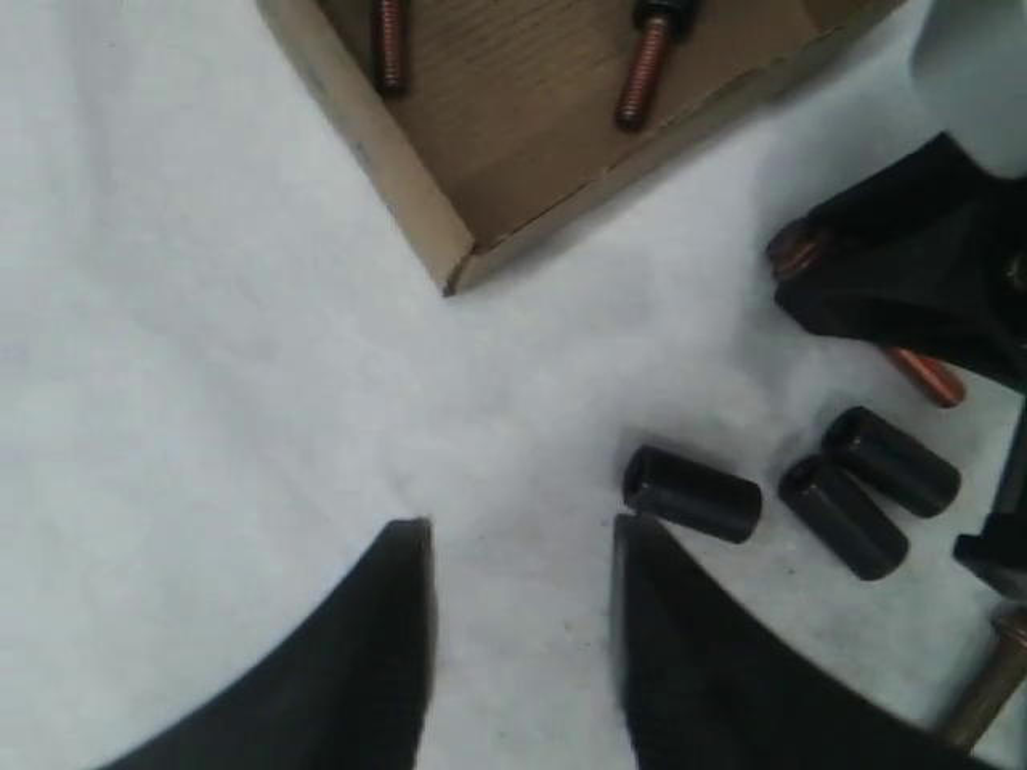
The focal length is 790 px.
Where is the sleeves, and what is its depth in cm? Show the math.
Location: (690, 493)
Edges: (624, 472), (760, 517)
Span in the image = √((760 − 624)² + (517 − 472)²) = 143 px
Actual span ≈ 3.8 cm
Distance = focal length × actual span ÷ span in the image = 790 × 3.8 ÷ 143 = 21.0 cm
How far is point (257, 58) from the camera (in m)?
0.22
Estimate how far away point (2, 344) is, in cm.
19.7
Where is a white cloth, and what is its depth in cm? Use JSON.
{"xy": [194, 403], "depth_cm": 20.5}
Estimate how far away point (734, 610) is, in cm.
8.7
